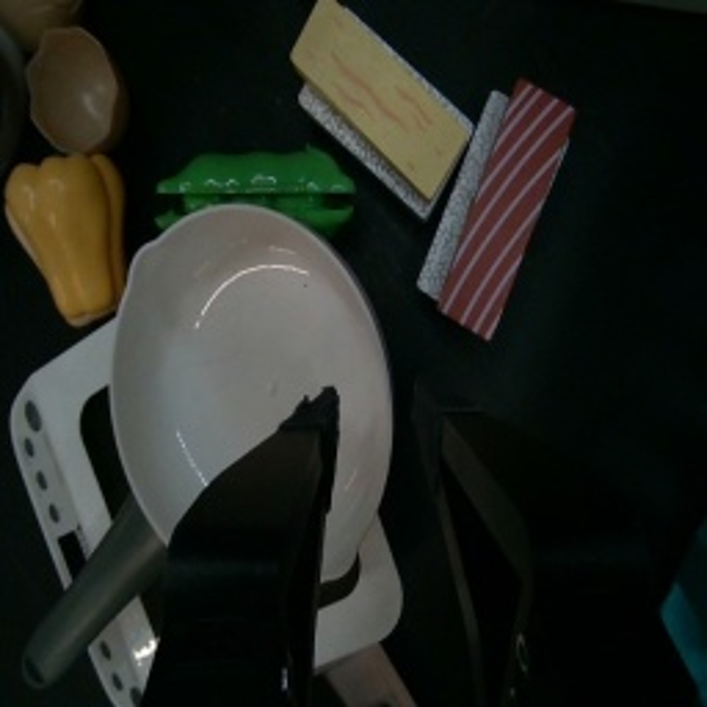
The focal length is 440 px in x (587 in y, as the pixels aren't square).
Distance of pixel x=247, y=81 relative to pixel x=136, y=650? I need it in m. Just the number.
0.236

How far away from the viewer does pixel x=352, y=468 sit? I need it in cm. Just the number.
18.1

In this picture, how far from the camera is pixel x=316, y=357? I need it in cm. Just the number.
18.9

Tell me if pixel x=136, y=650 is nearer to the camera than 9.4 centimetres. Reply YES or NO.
NO

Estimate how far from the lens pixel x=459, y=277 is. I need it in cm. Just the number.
18.8

